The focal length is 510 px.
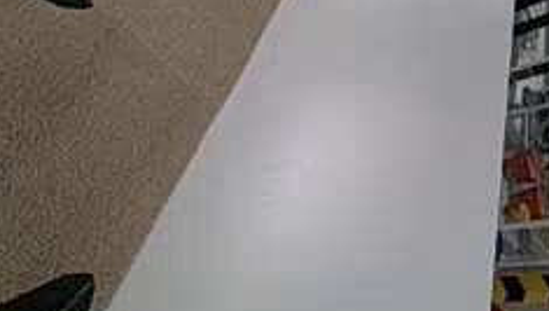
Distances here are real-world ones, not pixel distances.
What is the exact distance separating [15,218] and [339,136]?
270mm

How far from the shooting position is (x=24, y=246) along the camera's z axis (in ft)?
0.796

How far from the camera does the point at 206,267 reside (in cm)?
32.2

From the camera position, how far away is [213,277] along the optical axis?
0.324 metres

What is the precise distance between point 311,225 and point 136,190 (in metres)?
0.154

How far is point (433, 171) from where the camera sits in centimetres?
53.8

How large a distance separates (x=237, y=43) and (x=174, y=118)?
0.084 m

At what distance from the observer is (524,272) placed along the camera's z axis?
7.016 feet

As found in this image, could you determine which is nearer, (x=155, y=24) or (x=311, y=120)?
(x=155, y=24)

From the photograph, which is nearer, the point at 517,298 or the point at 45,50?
the point at 45,50

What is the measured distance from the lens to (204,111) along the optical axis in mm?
330

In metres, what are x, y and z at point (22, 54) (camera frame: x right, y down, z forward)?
(-0.126, -0.051, 0.258)

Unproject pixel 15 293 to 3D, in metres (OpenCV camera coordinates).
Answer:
(-0.118, 0.063, 0.239)

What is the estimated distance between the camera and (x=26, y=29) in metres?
0.262

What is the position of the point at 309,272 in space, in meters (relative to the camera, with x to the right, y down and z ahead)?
(0.027, 0.087, 0.381)

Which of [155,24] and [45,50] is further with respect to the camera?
[155,24]

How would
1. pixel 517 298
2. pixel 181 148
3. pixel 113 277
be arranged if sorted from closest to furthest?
pixel 113 277 → pixel 181 148 → pixel 517 298

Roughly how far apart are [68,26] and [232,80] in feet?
0.387

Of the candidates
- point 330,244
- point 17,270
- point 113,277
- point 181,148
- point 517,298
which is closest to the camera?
point 17,270

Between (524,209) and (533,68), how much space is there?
71.0 cm

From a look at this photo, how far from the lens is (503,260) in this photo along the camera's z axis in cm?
176.1

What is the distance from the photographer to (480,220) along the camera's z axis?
1.919ft

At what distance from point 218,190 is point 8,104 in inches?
5.42
